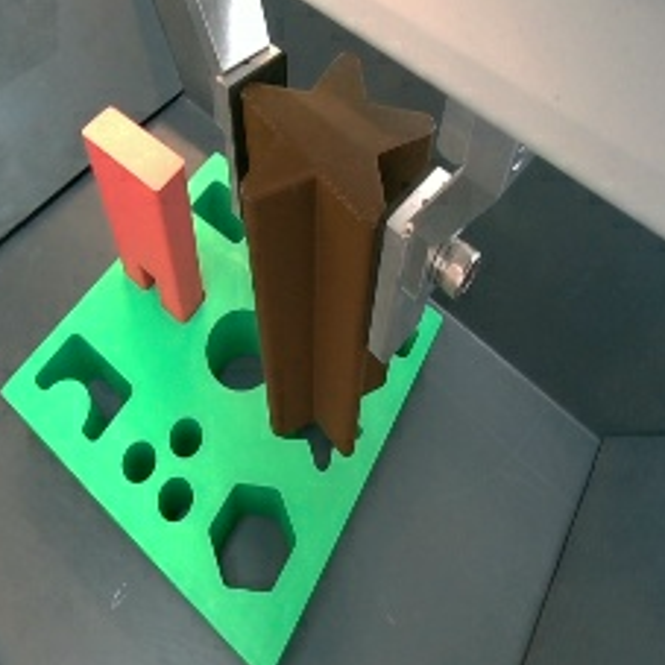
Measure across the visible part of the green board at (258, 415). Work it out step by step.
Physical size ~ 22.6 cm
Endpoints: (103, 275), (353, 501)
Size in the image = sqrt((353 - 103)**2 + (501 - 275)**2) = 337 px
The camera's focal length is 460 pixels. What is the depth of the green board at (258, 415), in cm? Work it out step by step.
Distance from the camera = focal length * physical size / size in the image = 460 * 22.6 / 337 = 30.8 cm
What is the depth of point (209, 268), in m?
0.360
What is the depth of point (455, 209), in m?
0.100
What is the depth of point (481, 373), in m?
0.394
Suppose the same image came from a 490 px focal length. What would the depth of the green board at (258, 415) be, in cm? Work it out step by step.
Distance from the camera = focal length * physical size / size in the image = 490 * 22.6 / 337 = 32.9 cm
